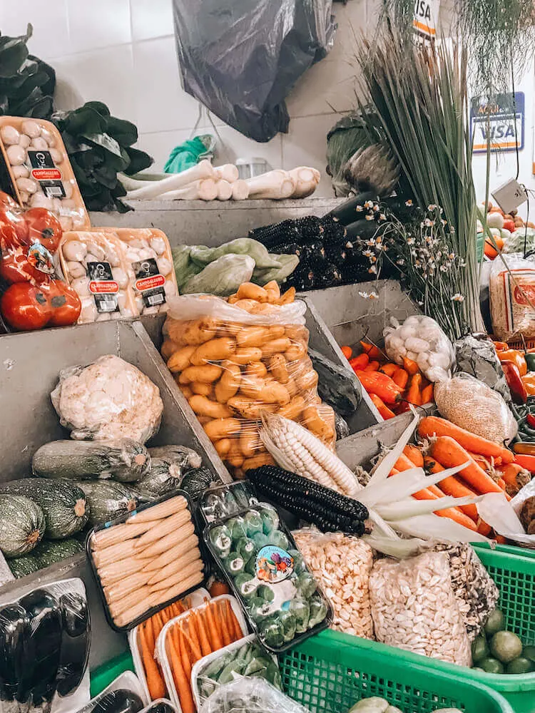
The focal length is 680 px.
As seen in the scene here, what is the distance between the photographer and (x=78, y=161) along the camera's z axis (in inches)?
111

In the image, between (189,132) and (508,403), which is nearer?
(508,403)

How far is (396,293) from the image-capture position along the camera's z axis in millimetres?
3859

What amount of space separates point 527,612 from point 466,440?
45.9 inches

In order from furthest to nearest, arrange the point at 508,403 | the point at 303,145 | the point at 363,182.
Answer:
the point at 303,145
the point at 363,182
the point at 508,403

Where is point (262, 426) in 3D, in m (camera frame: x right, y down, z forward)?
(-0.02, 0.22, 2.17)

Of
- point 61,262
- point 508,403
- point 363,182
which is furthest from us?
point 363,182

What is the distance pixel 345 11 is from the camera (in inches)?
179

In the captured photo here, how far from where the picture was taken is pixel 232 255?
2.74 m

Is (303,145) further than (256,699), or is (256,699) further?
(303,145)

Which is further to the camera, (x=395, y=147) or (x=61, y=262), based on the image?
(x=395, y=147)

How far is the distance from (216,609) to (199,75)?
4.07m

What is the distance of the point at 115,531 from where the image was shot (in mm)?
1526

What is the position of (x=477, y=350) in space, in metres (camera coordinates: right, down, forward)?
(1.07, -0.03, 3.47)

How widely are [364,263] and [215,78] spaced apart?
194 cm

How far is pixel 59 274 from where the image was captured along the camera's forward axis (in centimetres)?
220

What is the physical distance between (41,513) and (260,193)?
2.43 metres

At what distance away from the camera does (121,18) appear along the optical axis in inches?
213

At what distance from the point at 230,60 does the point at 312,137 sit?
0.76 meters

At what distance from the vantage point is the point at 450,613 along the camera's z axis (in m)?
1.61

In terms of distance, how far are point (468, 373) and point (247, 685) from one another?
7.84 feet

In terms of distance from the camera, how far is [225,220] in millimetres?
3379

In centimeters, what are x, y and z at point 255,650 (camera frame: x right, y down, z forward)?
(-3, 64, 150)
